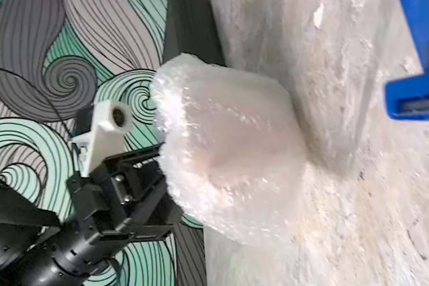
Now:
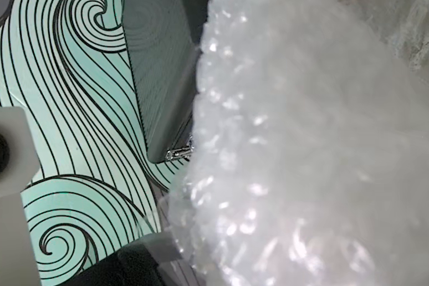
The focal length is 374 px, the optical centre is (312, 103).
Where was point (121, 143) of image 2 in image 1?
hidden
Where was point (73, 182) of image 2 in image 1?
hidden
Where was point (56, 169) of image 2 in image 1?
hidden
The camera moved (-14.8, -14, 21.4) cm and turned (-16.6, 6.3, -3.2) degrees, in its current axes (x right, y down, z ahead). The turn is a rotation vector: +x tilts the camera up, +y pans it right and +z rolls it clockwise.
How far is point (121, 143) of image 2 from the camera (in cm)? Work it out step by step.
In image 1: hidden, so can't triangulate
Estimated depth ≈ 55.3 cm
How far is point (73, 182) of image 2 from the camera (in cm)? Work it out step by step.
In image 1: hidden, so can't triangulate
Estimated depth ≈ 52.0 cm
